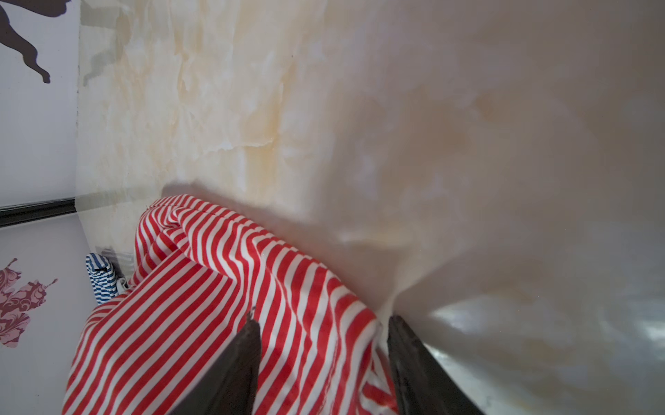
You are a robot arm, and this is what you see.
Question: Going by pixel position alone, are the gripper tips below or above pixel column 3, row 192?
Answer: below

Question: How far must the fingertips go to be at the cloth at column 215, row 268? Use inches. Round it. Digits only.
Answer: 4

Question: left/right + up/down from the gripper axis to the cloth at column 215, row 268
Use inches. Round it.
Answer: left by 3 and down by 1

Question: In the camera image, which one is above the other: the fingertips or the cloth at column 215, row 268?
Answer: the cloth at column 215, row 268

